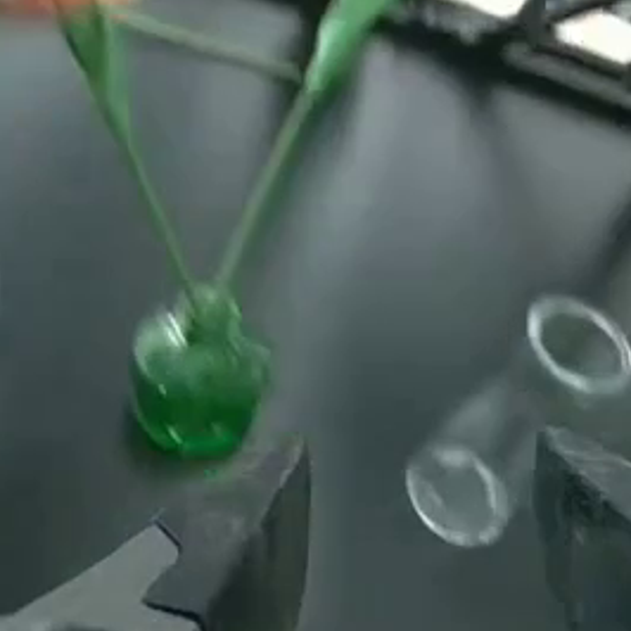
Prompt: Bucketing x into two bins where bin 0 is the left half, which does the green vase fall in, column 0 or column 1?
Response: column 0

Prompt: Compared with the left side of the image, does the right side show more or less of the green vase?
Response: less

